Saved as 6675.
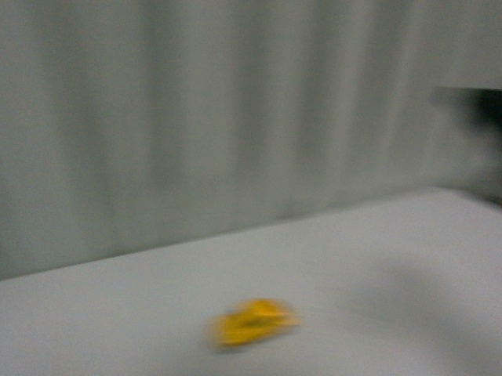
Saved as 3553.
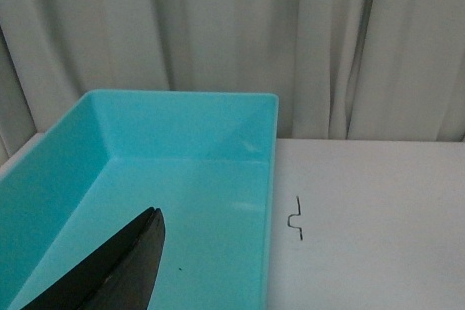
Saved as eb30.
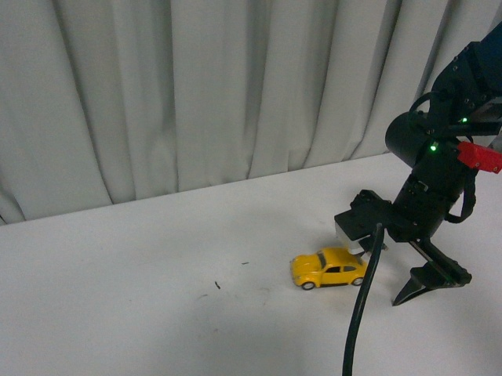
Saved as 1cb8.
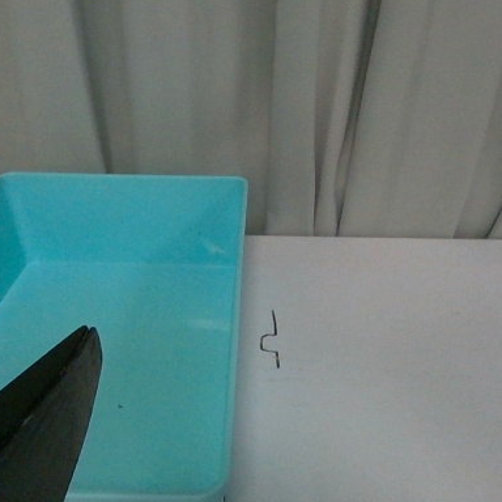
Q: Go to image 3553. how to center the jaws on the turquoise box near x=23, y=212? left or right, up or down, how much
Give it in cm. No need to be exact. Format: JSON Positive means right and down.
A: {"right_cm": -26, "down_cm": 19}
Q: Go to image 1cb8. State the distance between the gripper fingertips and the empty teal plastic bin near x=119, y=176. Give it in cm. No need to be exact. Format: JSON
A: {"result_cm": 43}
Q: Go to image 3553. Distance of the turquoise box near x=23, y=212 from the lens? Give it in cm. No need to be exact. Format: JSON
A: {"result_cm": 38}
